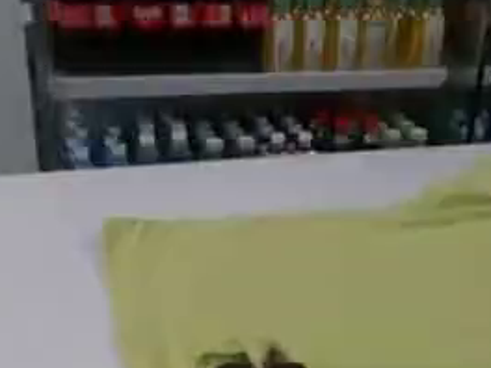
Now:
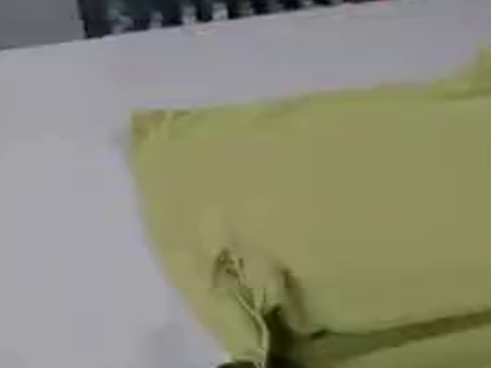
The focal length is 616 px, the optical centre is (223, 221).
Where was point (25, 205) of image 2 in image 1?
out of view
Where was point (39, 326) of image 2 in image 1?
out of view
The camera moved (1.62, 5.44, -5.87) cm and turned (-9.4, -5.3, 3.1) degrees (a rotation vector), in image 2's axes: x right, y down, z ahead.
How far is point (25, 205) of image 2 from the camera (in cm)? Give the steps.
In image 1: out of view, so can't triangulate
Estimated depth ≈ 36.0 cm
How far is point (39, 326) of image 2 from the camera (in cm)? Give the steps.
In image 1: out of view, so can't triangulate
Estimated depth ≈ 27.1 cm
